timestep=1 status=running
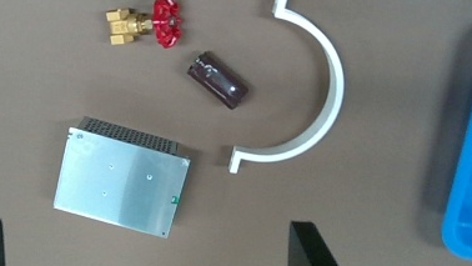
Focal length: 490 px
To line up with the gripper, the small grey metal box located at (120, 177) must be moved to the right in this image.
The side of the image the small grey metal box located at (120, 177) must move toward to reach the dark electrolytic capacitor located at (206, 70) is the right.
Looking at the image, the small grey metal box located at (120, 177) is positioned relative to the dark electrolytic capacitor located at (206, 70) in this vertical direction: down.
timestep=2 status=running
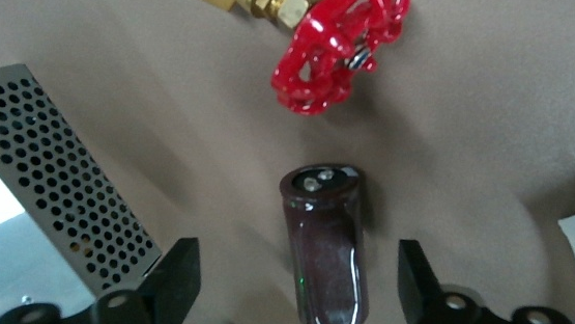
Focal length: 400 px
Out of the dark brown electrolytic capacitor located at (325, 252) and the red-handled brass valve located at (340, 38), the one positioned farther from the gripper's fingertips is the red-handled brass valve.
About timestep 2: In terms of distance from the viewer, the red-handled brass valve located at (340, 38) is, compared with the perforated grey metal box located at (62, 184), closer.
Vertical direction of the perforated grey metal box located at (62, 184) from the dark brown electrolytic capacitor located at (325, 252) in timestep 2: up
